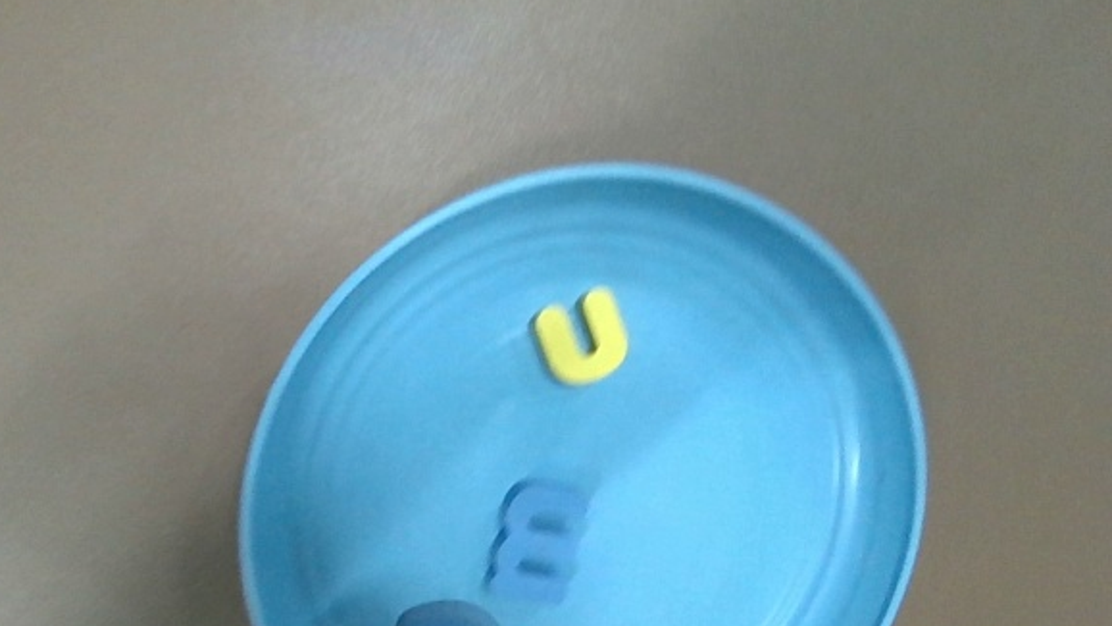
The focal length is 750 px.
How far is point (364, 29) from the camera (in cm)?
19.4
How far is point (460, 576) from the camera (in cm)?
22.4
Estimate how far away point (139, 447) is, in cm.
20.6
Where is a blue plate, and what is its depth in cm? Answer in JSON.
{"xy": [747, 457], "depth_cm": 22.7}
